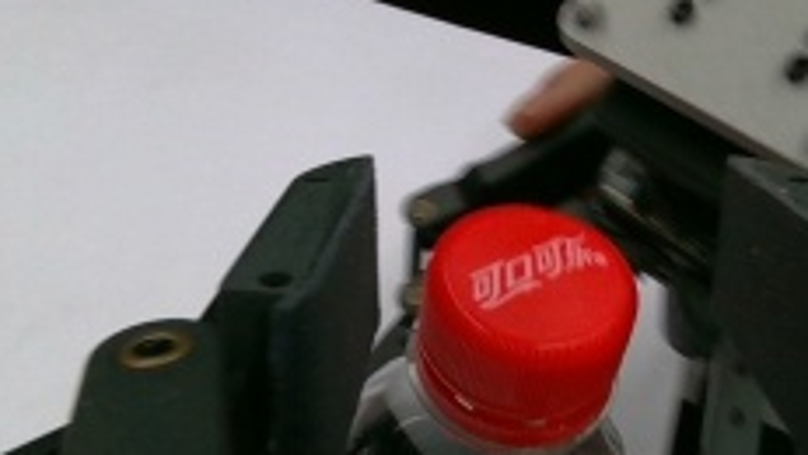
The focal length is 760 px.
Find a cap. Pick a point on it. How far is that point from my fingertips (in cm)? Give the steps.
Where the fingertips would meet: pixel (568, 223), depth ≈ 11.2 cm
Cap: pixel (529, 316), depth ≈ 10.4 cm
Forward = object depth - fingertip depth = 10.4 - 11.2 = -0.8 cm
Right of the fingertips ≈ -0.6 cm
Down from the fingertips ≈ 1.3 cm
Total distance = √(forward² + right² + down²) = √((-0.8)² + (-0.6)² + 1.3²) = 1.6 cm
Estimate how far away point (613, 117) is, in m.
0.14
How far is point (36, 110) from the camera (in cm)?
41.8
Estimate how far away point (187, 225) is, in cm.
37.6
